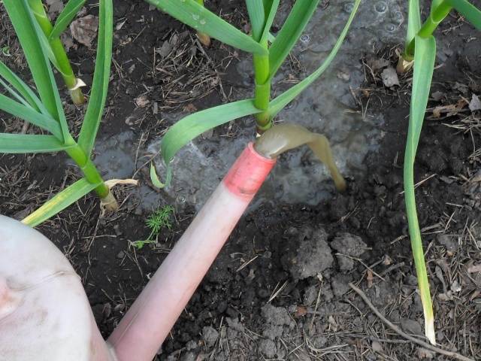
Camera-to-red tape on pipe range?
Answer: 61.8 cm.
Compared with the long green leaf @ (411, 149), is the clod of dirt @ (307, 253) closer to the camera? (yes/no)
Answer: No.
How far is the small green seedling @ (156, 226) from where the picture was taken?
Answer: 74.1 cm.
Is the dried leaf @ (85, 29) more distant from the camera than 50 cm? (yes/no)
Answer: Yes.
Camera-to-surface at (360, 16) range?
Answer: 79.5 cm.
